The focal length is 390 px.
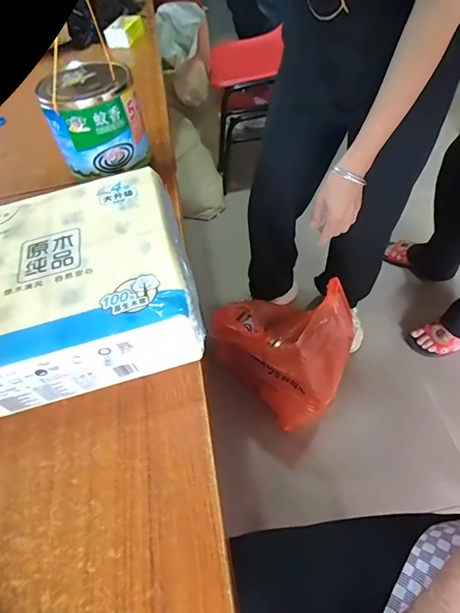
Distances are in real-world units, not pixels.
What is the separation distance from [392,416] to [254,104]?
1096 mm

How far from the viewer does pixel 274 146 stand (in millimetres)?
836

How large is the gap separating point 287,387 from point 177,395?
0.49m

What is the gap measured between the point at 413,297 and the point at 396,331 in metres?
0.16

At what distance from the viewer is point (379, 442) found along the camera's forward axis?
2.933 feet

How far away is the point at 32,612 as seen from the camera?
31.8 centimetres

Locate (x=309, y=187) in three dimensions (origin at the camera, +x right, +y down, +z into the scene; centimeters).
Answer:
(18.3, -27.3, 89.1)

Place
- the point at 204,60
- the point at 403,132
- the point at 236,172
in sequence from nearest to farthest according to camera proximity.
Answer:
1. the point at 403,132
2. the point at 204,60
3. the point at 236,172

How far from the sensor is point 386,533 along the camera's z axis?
45.0cm

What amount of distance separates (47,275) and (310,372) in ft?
1.69

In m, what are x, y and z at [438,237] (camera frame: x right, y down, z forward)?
(0.568, -0.187, 1.058)

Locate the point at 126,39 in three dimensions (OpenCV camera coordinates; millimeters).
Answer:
(-270, -698, 1014)

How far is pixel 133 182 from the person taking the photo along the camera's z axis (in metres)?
0.51

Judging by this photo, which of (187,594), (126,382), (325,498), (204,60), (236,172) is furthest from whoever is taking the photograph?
(236,172)

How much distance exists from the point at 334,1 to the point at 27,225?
477 mm

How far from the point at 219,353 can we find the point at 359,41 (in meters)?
0.73

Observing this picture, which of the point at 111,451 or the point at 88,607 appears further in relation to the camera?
the point at 111,451

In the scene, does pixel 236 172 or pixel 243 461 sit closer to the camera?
pixel 243 461

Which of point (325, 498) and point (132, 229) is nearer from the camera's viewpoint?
point (132, 229)

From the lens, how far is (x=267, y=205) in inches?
36.63

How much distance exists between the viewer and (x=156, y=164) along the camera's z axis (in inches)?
27.19

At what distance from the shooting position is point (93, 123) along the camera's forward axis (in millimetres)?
574

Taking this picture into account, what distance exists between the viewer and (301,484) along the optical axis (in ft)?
2.83
